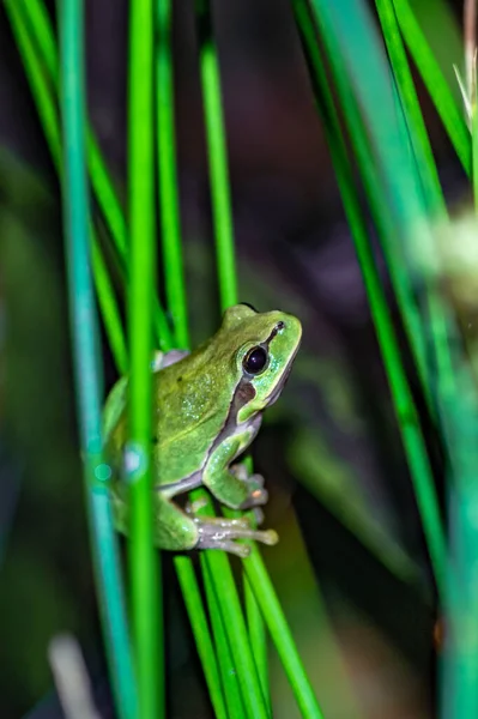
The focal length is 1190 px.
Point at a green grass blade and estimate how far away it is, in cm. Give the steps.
Location: (282, 635)
Opposite edges: (250, 554), (314, 718)
Apparent size = sqrt((314 - 250)^2 + (718 - 554)^2) = 176 px
True size: about 2.7 cm
Depth = focal length * true size / apparent size = 1190 * 2.7 / 176 = 18.3 cm
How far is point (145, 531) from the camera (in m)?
0.137
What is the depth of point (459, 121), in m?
0.180
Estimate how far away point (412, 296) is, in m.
0.165
